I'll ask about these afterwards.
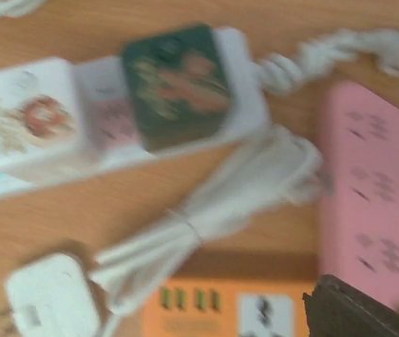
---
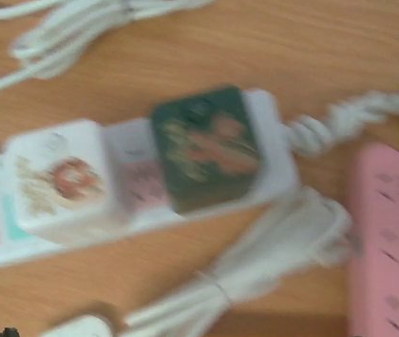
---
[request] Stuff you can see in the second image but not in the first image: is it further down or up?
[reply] Up
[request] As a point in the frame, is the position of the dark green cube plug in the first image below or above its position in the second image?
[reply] Above
